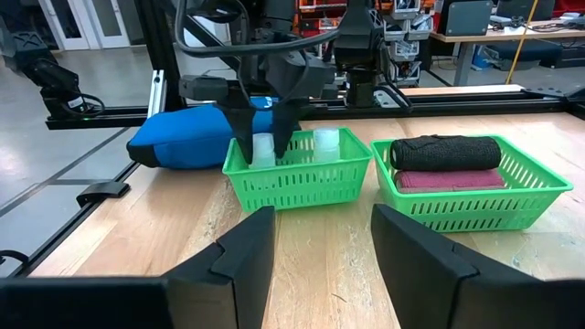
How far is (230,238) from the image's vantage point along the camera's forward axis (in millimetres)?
77

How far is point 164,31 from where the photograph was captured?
501mm

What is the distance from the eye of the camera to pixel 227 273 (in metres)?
0.06

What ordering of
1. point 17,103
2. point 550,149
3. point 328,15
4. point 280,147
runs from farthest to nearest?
point 17,103
point 328,15
point 550,149
point 280,147

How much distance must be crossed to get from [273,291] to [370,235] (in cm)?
11.1

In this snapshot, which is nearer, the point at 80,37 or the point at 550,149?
the point at 550,149

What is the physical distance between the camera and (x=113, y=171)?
209.4 centimetres

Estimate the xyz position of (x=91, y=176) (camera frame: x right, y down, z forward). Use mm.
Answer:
(-1422, 76, 2050)

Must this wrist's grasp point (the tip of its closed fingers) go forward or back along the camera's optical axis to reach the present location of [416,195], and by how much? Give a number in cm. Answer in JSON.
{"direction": "forward", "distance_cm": 14.0}

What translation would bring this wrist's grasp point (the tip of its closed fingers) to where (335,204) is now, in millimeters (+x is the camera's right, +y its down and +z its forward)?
(37, 25, 227)

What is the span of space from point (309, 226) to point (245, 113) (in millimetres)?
137

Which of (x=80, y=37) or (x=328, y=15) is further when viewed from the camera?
(x=80, y=37)

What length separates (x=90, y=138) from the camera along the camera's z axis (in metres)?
2.63

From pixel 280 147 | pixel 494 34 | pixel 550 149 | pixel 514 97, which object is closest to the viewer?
pixel 280 147

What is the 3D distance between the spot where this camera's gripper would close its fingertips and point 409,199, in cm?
16.9

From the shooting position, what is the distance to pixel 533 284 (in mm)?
42

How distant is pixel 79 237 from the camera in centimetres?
31.5

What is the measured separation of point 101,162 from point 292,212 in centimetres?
241.2

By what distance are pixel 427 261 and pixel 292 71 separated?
22.6cm

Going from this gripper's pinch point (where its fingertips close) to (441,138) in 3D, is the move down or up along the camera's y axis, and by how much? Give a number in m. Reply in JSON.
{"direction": "up", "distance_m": 0.048}

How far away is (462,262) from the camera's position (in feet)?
0.21

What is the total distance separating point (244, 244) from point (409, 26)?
2149 mm

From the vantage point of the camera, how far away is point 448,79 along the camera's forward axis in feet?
10.55

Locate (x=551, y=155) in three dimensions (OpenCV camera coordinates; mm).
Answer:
(351, -14, 397)

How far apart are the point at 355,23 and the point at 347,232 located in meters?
0.35

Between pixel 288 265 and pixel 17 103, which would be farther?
pixel 17 103

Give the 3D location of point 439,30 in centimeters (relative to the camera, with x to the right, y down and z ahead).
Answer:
(95.1, -88.9, 191.7)
